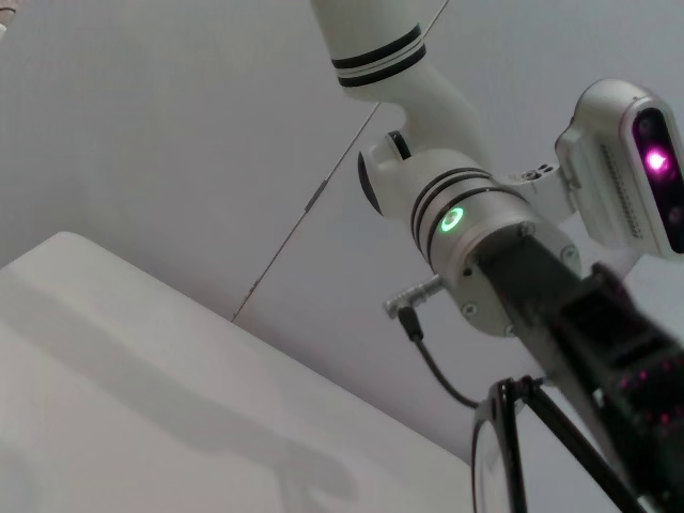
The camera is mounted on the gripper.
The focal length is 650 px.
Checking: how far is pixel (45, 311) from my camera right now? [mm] About 544mm.
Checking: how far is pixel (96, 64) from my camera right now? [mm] About 681mm.
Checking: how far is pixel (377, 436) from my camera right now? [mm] About 735mm.
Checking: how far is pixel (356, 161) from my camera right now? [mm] About 725mm.
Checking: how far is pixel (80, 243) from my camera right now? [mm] About 702mm.
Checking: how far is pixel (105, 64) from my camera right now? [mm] About 681mm.
